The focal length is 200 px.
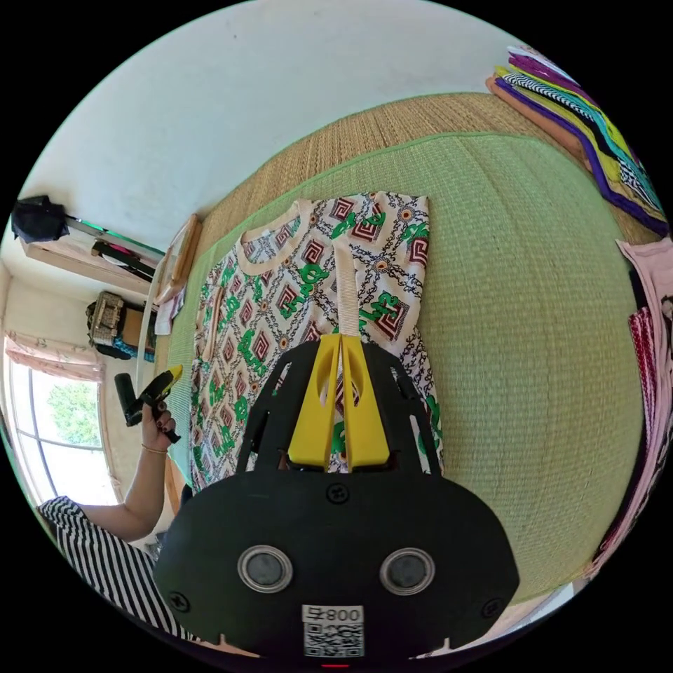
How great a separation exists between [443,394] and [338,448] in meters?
0.122

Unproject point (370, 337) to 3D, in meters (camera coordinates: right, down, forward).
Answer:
(0.033, -0.006, 0.202)

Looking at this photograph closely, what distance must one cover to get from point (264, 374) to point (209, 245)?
534mm

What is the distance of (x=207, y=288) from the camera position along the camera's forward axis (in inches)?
17.38

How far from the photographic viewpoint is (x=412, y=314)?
183 mm

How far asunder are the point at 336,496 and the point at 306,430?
2.6 cm

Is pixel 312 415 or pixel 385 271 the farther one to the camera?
pixel 385 271

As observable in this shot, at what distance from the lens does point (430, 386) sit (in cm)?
16.4

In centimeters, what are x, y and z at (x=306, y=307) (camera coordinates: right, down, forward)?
(-4.4, -4.8, 26.0)

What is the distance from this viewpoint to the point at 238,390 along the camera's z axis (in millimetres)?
311

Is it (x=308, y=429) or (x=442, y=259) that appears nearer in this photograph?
(x=308, y=429)

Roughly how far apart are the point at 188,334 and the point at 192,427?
27.2 cm

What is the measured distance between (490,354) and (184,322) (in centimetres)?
74.7

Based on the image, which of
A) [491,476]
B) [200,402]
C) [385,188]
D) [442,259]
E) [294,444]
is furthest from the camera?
[200,402]

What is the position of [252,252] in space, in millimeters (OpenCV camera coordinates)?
(-176, -185, 355)

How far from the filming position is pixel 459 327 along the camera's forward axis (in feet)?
0.536

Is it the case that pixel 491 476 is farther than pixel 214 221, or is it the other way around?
pixel 214 221

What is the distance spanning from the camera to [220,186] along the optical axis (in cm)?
51.2

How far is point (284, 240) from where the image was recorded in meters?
0.308

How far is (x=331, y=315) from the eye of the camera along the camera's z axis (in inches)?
9.30

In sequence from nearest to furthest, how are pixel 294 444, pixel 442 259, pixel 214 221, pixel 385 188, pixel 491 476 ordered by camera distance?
pixel 294 444, pixel 491 476, pixel 442 259, pixel 385 188, pixel 214 221

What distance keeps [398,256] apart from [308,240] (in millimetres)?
152

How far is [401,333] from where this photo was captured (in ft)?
0.614
